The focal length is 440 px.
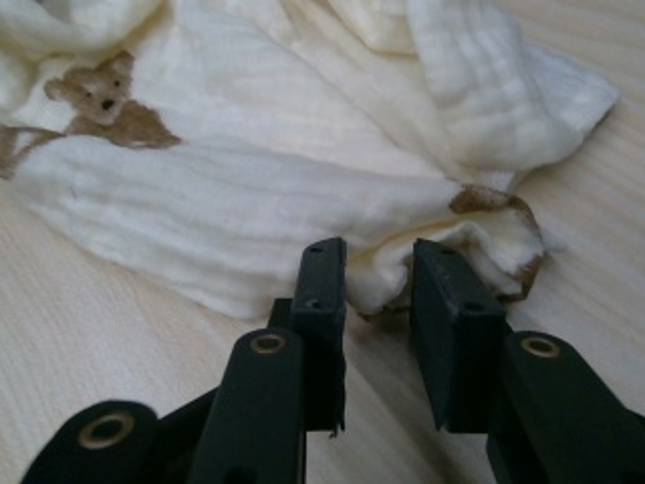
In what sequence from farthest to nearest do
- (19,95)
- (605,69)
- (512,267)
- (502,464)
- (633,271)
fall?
(19,95) > (605,69) > (633,271) > (512,267) > (502,464)

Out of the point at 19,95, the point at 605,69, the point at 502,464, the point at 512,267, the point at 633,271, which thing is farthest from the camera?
the point at 19,95

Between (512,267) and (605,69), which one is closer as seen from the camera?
(512,267)

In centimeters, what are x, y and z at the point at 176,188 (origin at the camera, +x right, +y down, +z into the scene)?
(-3.7, -1.3, 11.1)

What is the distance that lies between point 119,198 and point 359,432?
0.279 feet

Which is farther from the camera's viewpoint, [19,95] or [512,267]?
[19,95]

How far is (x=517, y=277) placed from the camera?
0.091 meters

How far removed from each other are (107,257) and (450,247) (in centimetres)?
10.1

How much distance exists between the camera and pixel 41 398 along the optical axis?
0.123 meters

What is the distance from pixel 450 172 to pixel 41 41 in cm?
16.5

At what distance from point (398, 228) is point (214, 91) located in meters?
0.095

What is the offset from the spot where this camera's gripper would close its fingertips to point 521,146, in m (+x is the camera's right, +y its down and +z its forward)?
(0.045, -0.034, 0.011)

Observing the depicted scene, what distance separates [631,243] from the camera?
11.7 cm

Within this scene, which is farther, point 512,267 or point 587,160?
point 587,160

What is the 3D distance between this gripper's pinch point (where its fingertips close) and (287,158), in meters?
0.039

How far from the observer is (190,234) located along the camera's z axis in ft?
0.350

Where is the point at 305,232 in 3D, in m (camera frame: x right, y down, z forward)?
(-0.004, -0.002, 0.100)

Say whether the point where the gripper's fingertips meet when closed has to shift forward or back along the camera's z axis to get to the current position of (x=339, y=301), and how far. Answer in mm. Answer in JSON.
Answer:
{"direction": "back", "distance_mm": 36}

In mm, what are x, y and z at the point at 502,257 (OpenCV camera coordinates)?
(39, 3, 93)

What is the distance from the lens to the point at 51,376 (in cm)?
12.6

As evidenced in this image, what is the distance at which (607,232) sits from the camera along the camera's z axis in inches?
4.70

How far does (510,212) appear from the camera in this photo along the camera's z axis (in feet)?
0.310

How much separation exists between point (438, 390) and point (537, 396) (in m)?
0.022

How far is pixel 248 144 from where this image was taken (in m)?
0.136

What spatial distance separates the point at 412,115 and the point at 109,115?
0.365 ft

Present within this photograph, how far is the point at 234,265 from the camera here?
0.101 metres

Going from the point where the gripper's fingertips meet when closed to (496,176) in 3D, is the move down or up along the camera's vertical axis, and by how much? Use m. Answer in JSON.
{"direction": "up", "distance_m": 0.026}
